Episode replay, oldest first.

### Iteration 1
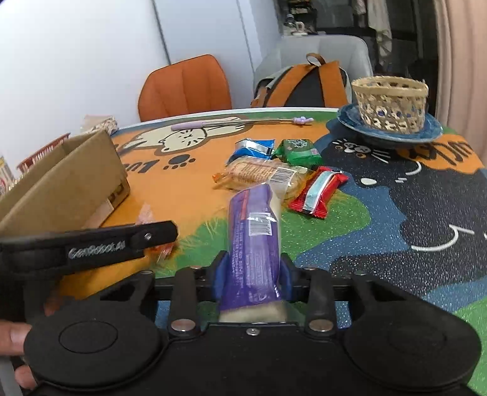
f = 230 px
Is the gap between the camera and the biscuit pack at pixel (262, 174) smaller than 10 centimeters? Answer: No.
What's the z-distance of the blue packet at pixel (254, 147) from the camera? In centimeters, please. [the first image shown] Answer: Approx. 28.1 centimeters.
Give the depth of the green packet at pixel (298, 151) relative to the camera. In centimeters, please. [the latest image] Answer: Approx. 23.8 centimeters.

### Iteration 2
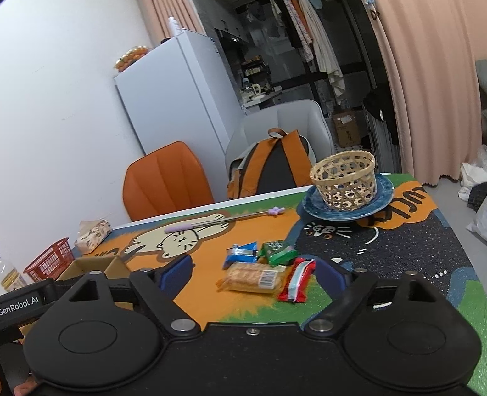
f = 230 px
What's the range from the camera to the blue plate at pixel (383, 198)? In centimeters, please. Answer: Approx. 32.0 centimeters.
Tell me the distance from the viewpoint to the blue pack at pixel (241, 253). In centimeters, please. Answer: Approx. 35.2 centimeters.
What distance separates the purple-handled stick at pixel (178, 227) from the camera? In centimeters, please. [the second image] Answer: Approx. 55.9 centimeters.
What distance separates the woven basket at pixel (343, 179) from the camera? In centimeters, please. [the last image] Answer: Approx. 31.2 centimeters.
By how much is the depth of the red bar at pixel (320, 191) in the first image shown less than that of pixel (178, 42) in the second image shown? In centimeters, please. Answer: 76.6 centimeters.
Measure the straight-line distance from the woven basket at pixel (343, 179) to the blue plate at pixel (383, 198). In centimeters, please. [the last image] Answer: Approx. 8.0 centimeters.
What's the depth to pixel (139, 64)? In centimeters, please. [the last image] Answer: Approx. 105.0 centimeters.
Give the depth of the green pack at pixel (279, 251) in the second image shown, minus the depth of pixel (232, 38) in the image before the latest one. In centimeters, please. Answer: -62.2 centimeters.
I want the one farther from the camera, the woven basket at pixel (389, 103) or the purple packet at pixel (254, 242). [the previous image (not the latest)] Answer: The woven basket.
